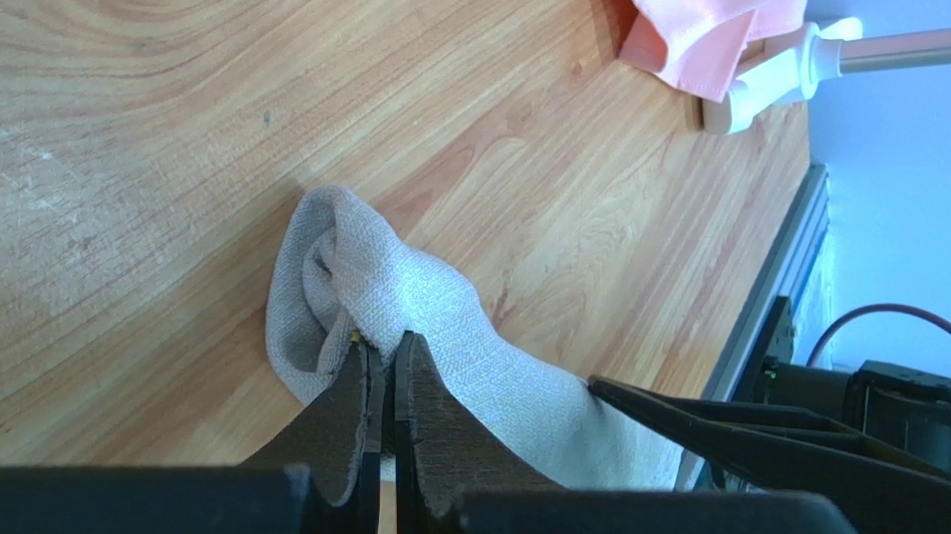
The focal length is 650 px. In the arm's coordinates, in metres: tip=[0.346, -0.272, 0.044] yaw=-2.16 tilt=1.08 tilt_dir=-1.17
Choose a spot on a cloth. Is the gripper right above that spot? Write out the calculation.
Cloth: at (360, 283)
Going straight down, the gripper lands at: (315, 336)
Error right in the picture: about -0.008 m (measured in the arm's xy plane; from this camera angle, the point appears right of the landing spot)
Error up in the picture: about 0.015 m
Picture right, in the arm's axes = (cos(yaw), sin(yaw)) = (cos(-2.16), sin(-2.16)) = (-0.556, -0.831)
Picture up, in the arm's axes = (-sin(yaw), cos(yaw)) = (0.831, -0.556)
Move = error right * picture right + error up * picture up = -0.008 * (-0.556, -0.831) + 0.015 * (0.831, -0.556) = (0.017, -0.002) m
Target = tip + move = (0.346, -0.272) + (0.017, -0.002) = (0.363, -0.274) m
Distance to move = sqrt(0.017^2 + (-0.002)^2) = 0.017 m
Lined up (within 0.02 m)? 0.017 < 0.02, so yes
